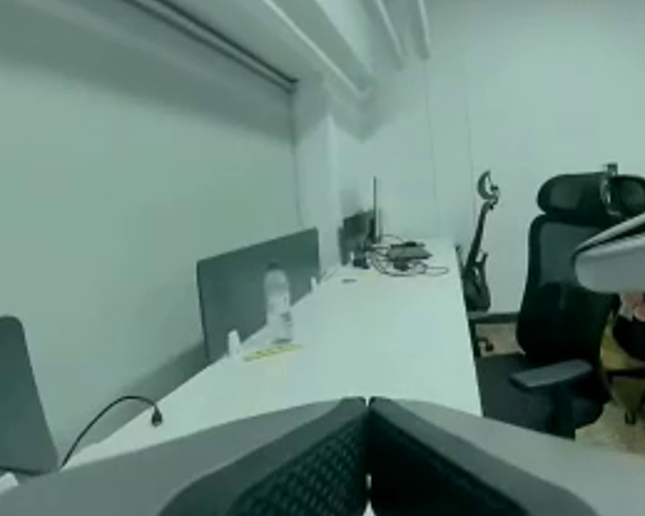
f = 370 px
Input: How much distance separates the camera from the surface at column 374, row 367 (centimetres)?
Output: 81.9 centimetres
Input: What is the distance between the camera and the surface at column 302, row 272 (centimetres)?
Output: 141.3 centimetres
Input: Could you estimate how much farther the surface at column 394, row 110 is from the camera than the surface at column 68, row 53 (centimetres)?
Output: 193.2 centimetres
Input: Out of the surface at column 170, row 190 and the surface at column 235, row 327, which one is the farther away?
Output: the surface at column 170, row 190
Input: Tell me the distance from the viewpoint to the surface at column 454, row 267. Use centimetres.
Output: 173.0 centimetres
